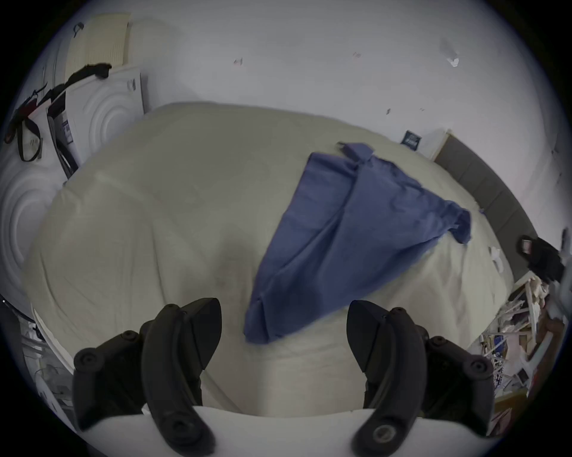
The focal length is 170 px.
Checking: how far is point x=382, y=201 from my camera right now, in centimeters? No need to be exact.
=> ~32 cm
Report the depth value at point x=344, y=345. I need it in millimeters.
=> ~154 mm
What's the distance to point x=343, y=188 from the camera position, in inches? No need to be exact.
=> ~13 in
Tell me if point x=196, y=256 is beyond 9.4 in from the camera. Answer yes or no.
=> no
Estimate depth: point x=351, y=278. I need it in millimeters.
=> ~208 mm
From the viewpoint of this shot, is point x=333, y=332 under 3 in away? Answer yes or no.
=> no
